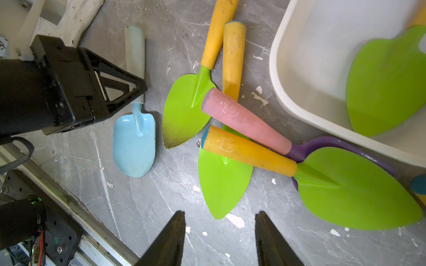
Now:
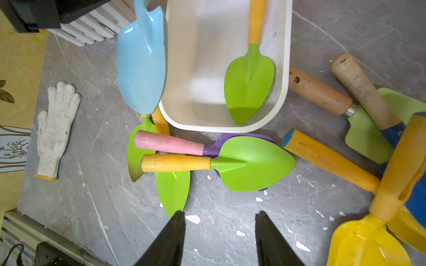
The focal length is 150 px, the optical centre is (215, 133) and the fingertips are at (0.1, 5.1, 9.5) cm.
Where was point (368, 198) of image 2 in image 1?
out of view
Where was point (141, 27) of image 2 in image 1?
out of view
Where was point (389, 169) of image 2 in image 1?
out of view
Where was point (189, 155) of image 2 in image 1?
[270, 150]
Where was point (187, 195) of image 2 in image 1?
[243, 194]
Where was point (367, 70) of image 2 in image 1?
out of view
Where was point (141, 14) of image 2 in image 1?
out of view
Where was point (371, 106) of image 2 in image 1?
out of view
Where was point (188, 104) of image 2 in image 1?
[289, 73]
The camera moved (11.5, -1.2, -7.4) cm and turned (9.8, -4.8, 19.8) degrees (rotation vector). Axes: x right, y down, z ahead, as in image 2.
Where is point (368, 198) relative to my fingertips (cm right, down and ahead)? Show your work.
Match in image 1: out of view, so can't triangulate
Estimated depth ≈ 17.2 cm
Right of the camera ≈ 17.7 cm
Down from the camera ≈ 7.0 cm
Offset = (right, down, depth) − fingertips = (17.7, 7.0, 17.2) − (0.1, 5.1, 9.5) = (17.6, 1.9, 7.7) cm
Would closing now pinch that exact spot? no
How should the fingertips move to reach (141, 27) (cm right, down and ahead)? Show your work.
Match in image 1: out of view, so can't triangulate
Estimated depth ≈ 13.8 cm
Right of the camera ≈ -6.9 cm
Down from the camera ≈ -9.2 cm
Offset = (right, down, depth) − fingertips = (-6.9, -9.2, 13.8) − (0.1, 5.1, 9.5) = (-7.0, -14.3, 4.3) cm
Would closing now pinch that exact spot? no
